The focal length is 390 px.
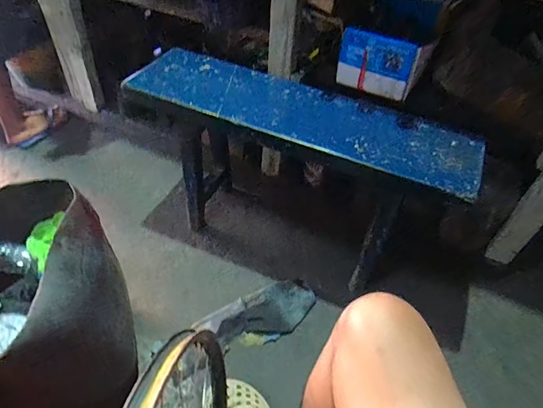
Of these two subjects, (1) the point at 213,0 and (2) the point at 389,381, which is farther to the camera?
(1) the point at 213,0

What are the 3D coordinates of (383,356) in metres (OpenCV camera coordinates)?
(0.136, 0.184, 0.463)

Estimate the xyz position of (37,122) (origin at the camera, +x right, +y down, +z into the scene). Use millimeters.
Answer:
(-877, -307, 1486)

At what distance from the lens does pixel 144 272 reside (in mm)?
1115

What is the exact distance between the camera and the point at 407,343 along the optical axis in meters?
0.467

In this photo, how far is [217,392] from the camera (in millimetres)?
754

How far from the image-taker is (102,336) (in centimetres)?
73.9

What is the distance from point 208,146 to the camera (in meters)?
1.239

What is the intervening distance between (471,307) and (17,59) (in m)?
1.740

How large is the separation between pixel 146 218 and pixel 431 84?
3.040 feet

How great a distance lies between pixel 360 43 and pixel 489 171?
48.2cm

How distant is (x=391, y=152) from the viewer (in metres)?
0.834

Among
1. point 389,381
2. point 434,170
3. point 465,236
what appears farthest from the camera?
point 465,236

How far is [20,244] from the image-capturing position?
844mm

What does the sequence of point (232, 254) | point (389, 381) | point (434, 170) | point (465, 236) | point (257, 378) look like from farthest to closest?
point (232, 254)
point (465, 236)
point (257, 378)
point (434, 170)
point (389, 381)

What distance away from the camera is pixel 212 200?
1.306 metres

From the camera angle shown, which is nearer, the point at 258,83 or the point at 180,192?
the point at 258,83

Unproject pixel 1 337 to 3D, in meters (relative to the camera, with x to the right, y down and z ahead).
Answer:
(-0.469, 0.233, 0.684)

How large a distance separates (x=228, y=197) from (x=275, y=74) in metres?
0.452

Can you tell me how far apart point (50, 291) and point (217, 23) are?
928 mm

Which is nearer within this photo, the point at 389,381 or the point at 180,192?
the point at 389,381

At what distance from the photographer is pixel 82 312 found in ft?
2.219

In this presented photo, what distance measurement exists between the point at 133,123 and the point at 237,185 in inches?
19.25
